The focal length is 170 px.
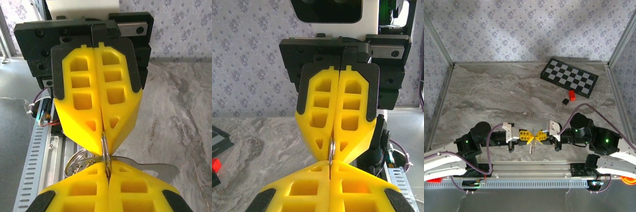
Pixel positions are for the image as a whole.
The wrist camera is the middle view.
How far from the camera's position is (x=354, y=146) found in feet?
0.327

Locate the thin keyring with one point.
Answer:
[331, 152]

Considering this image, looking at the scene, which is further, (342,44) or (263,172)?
(263,172)

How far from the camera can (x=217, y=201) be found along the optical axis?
0.418 meters

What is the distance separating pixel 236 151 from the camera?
57.0 centimetres

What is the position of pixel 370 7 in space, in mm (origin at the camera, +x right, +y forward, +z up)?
(33, 108, 63)

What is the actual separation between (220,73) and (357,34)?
78.3 centimetres

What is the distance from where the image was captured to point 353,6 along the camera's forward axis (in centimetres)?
11.0

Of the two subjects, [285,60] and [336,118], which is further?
[285,60]

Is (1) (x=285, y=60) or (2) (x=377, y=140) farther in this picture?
(2) (x=377, y=140)

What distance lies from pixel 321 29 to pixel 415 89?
67.7 centimetres

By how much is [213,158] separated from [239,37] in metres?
0.454

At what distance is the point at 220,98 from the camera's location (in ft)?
2.718

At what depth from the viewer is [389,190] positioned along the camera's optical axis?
6.1cm

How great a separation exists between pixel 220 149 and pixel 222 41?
42.2 centimetres

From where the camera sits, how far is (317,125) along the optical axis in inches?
4.57

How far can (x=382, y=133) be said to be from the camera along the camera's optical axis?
1.266 ft

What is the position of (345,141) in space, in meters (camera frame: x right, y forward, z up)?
(0.016, 0.101, -0.021)
